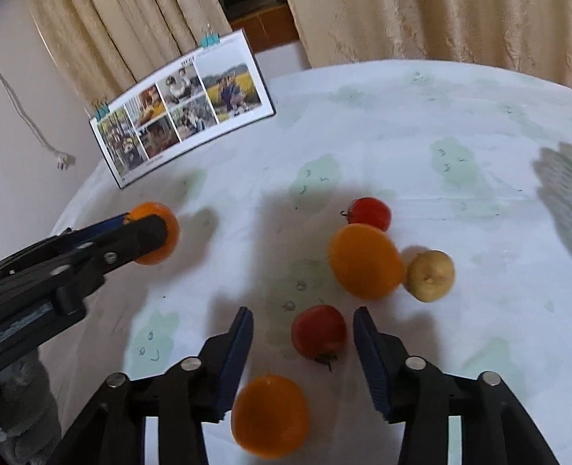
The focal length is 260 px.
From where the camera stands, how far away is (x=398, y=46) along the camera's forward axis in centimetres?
41.1

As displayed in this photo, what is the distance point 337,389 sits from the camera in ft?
0.373

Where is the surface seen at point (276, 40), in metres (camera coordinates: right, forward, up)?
(-0.035, 0.575, 0.523)

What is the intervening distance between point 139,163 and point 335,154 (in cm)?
32.2

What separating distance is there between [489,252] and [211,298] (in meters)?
0.189

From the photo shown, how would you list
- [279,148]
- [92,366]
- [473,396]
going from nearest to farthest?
[473,396] → [92,366] → [279,148]

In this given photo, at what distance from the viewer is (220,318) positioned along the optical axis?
0.164 m

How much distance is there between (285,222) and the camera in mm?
202

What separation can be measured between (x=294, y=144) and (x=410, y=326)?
219 millimetres

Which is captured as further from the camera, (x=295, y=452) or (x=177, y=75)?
(x=177, y=75)

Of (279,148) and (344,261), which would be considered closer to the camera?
(344,261)

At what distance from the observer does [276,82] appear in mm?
395

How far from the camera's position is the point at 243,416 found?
9.3cm

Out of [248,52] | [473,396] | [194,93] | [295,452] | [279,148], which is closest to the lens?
[473,396]

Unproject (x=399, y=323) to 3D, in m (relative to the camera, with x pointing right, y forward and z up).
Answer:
(0.060, 0.125, -0.048)

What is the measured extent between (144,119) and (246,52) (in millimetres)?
183

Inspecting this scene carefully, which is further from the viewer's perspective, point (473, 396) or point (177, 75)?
point (177, 75)

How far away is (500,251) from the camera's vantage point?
12.4 centimetres

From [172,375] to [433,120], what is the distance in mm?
302

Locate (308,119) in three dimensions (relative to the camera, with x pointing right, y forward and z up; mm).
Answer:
(27, 307, 142)

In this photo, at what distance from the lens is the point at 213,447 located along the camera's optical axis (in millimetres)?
108

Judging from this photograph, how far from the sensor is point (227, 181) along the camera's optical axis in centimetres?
27.0

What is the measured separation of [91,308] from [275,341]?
0.222 metres
